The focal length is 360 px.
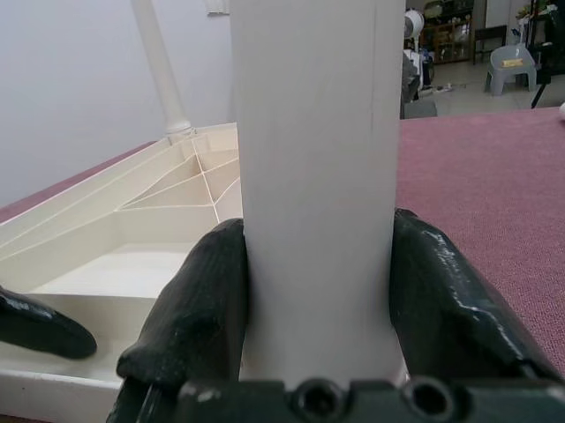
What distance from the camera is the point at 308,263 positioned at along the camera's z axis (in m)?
0.08

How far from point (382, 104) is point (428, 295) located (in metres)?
0.04

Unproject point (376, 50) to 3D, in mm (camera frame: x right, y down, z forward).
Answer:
(17, -30, 67)

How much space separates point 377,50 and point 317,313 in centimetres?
5.6

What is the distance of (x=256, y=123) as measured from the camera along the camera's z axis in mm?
73

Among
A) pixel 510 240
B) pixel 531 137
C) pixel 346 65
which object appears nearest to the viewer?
pixel 346 65

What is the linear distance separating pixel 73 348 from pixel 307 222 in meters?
0.18

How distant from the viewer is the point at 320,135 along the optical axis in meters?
0.07

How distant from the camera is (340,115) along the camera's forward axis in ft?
0.23

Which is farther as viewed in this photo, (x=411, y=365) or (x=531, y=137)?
(x=531, y=137)

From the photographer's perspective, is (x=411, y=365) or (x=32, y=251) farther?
(x=32, y=251)

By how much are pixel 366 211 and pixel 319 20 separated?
38 millimetres

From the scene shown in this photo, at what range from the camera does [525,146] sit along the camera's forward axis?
0.39 m

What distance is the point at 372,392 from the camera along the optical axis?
5.6 centimetres

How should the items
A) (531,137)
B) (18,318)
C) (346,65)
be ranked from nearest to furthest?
(346,65), (18,318), (531,137)

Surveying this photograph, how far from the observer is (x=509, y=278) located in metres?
0.20

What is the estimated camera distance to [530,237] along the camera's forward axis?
22.8 centimetres

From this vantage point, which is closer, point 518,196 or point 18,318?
point 18,318

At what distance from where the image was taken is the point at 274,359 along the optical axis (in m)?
0.09

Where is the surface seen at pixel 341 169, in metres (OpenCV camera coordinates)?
(0.011, -0.008, 0.071)

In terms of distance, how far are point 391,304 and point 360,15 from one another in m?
0.06

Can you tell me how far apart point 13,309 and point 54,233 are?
0.11 meters

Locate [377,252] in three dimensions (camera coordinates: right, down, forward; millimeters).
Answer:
(20, 10, 78)
